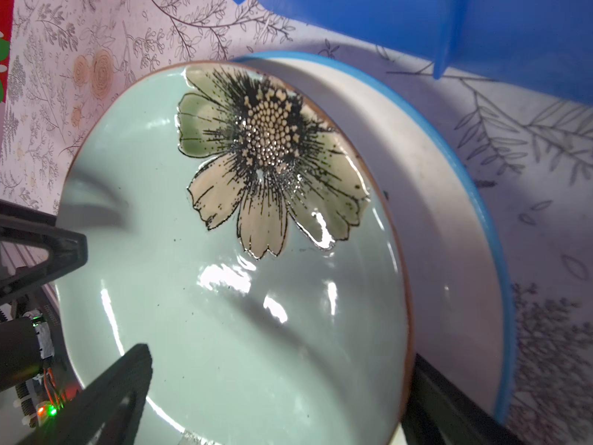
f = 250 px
Prompt: Guess how far the point at (17, 357) is from the lens.
Response: 22.2 centimetres

Prompt: Find the depth of the point at (537, 321).
Response: 9.4 centimetres

Prompt: Estimate the depth separation of the point at (52, 113) relative to the point at (444, 226).
Response: 15.6 centimetres

Prompt: Camera distance of the point at (368, 128)?
Response: 8.9 centimetres

Prompt: Let me know the depth of the point at (427, 377).
Response: 8.0 centimetres

